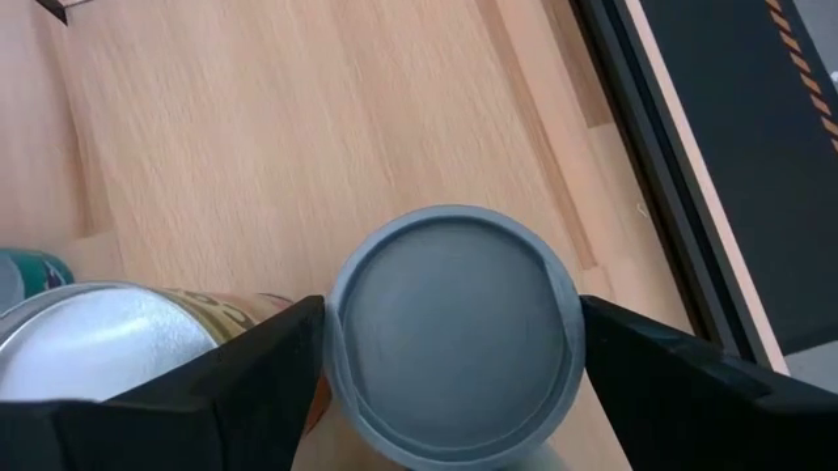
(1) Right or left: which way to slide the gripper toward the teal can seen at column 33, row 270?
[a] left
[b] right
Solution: a
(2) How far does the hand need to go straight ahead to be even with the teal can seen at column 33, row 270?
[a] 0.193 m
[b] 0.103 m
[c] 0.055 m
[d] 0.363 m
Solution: b
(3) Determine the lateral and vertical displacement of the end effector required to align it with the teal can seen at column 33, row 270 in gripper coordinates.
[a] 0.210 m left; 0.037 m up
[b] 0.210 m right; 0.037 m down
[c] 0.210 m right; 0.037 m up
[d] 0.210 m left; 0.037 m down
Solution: d
